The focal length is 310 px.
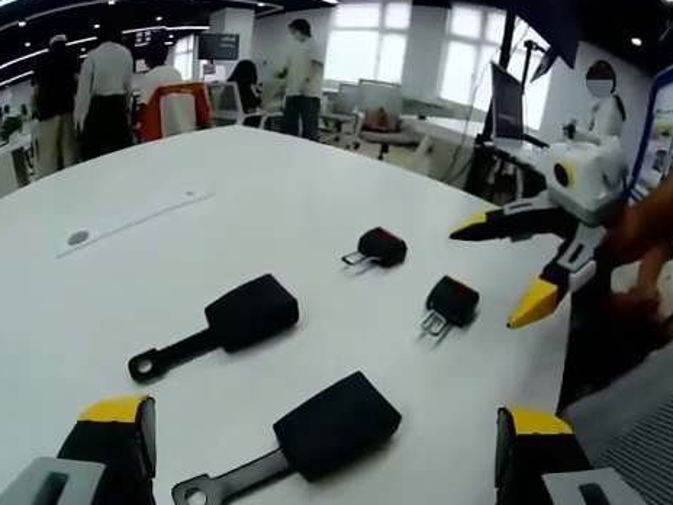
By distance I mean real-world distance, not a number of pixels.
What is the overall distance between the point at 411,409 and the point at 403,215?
36.8 centimetres

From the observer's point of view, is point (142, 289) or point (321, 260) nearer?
point (142, 289)

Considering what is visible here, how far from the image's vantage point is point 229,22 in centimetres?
448.4

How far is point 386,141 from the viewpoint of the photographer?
118.39 inches

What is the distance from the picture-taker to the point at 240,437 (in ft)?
0.584

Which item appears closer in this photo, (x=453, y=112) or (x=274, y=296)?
(x=274, y=296)

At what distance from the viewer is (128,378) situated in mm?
195

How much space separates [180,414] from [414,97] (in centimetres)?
502.5

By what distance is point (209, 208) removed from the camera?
462 millimetres

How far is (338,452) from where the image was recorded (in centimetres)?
16.0

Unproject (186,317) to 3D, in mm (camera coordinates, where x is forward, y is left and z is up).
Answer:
(266, 143, -61)

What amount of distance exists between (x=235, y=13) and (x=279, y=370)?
6.645 meters

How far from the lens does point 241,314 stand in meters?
0.247

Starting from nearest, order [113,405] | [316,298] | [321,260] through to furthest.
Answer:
[113,405] < [316,298] < [321,260]

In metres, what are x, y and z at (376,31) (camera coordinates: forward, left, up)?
(4.179, -0.709, 3.704)

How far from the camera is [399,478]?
0.545 feet

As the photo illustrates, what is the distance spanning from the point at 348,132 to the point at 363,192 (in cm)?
295.0

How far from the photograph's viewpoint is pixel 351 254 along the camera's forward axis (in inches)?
15.49

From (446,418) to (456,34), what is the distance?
5050 millimetres

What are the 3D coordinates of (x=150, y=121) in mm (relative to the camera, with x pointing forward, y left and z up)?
(1789, 1328, 966)

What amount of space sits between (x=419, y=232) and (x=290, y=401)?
0.348m

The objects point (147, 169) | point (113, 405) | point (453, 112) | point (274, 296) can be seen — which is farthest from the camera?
point (453, 112)

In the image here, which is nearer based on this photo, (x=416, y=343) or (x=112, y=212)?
(x=416, y=343)
